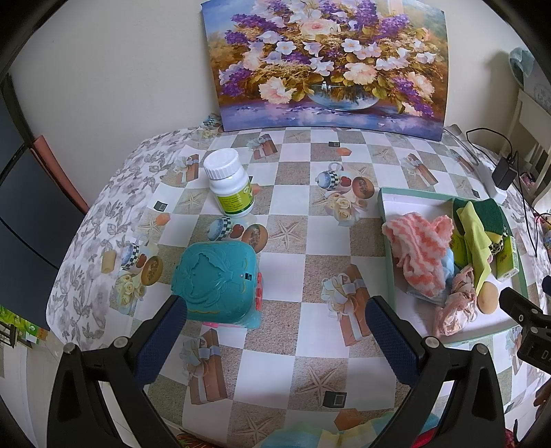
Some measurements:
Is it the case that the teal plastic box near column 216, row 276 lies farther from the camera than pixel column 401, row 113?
no

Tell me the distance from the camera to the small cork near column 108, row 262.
12.3 inches

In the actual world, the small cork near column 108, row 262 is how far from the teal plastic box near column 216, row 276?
11.6 inches

